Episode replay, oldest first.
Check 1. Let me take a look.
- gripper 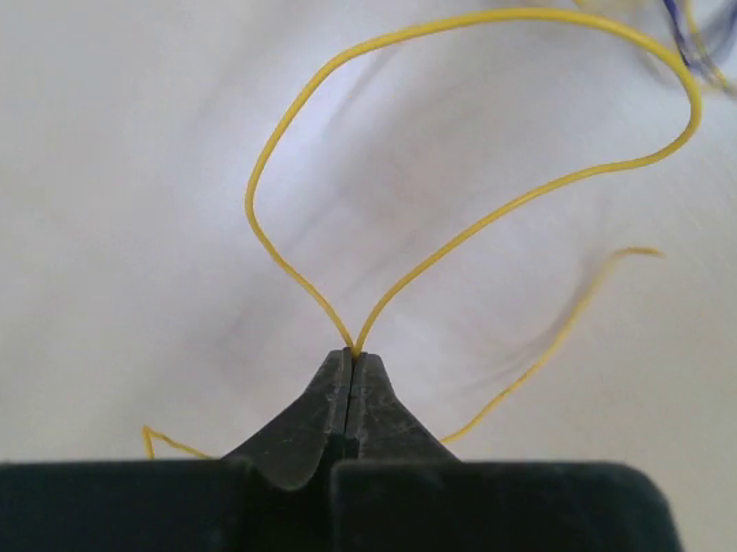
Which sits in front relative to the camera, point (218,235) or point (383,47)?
Point (383,47), I think.
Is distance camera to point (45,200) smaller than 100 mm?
no
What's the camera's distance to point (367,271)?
Point (367,271) sits about 205 mm away.
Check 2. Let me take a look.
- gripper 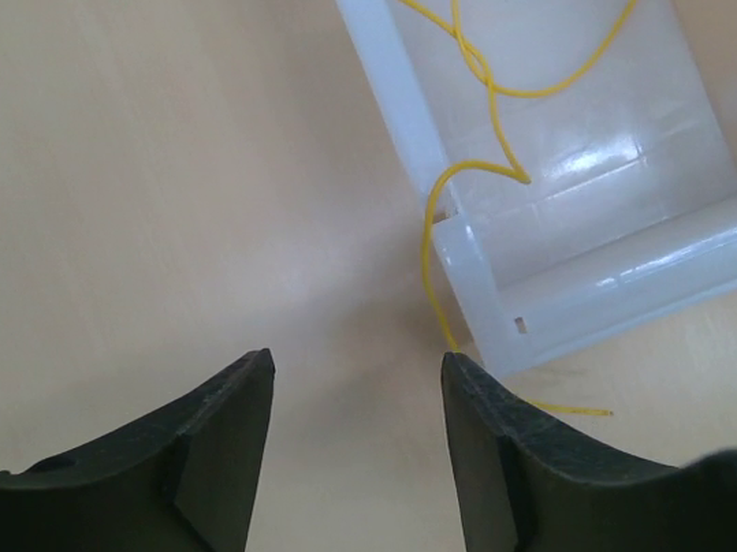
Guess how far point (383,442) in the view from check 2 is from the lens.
About 213 mm.
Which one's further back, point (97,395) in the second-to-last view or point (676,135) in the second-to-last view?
Point (97,395) in the second-to-last view sits farther back.
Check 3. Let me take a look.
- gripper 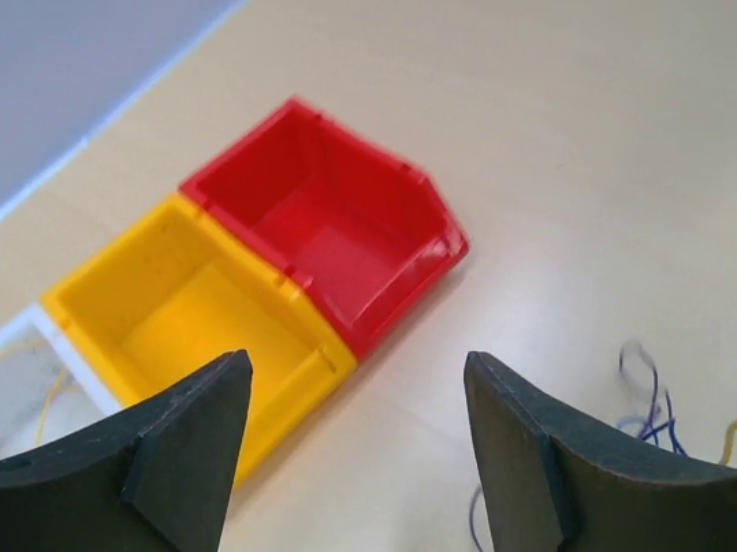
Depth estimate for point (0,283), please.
That's 484 mm.
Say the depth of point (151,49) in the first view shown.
Looks like 182 mm.
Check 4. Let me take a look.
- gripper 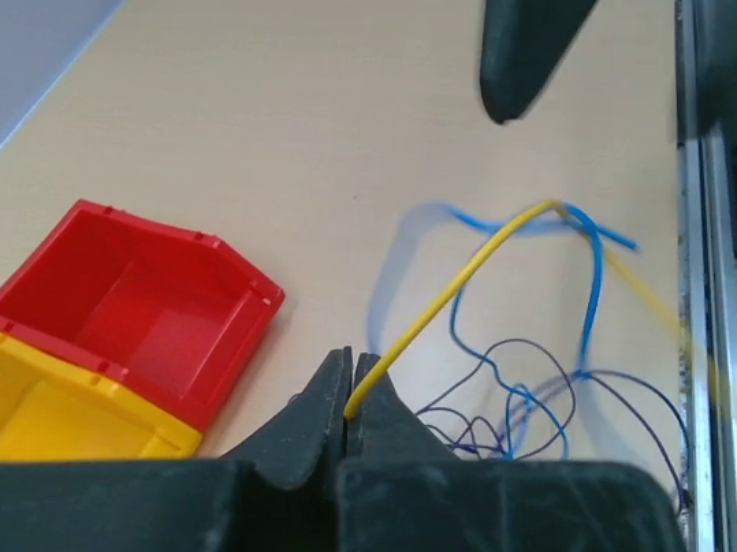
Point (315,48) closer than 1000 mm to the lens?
yes
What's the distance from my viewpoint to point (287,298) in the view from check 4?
It's about 452 mm away.
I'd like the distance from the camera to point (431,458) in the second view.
211 mm from the camera.
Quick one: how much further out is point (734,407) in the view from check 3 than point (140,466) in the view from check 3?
By about 260 mm.
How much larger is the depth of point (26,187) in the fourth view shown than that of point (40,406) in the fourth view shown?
The gap is 155 mm.
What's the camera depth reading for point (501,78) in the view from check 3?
It's roughly 533 mm from the lens.
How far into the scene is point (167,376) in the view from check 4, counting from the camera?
Point (167,376) in the view from check 4 sits about 423 mm away.
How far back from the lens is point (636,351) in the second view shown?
200 mm from the camera.
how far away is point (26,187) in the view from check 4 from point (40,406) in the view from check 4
It comes to 273 mm.
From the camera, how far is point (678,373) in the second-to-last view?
Point (678,373) in the second-to-last view sits about 358 mm away.
